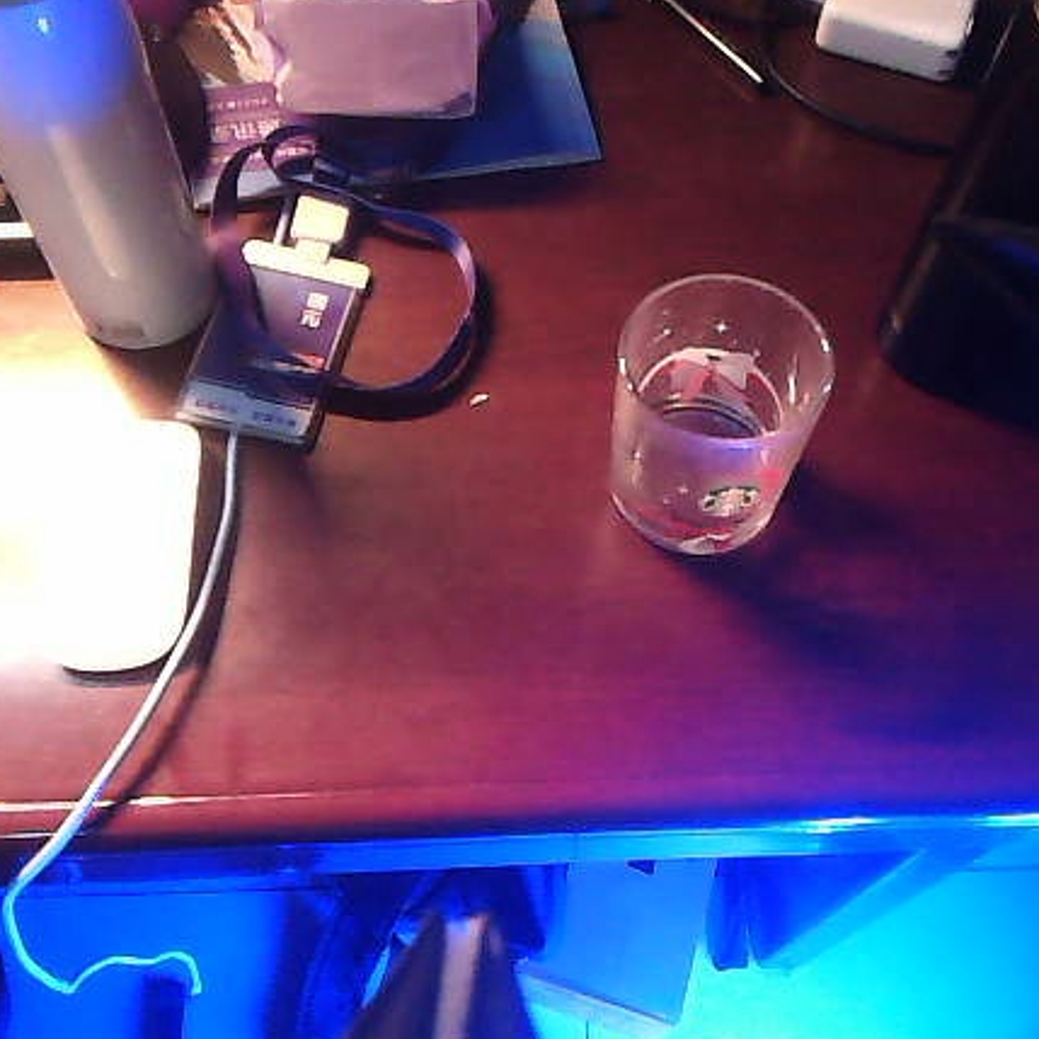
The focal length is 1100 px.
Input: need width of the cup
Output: approx. 7.5 centimeters
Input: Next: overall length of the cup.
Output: approx. 11.3 centimeters
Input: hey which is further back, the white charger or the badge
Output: the white charger
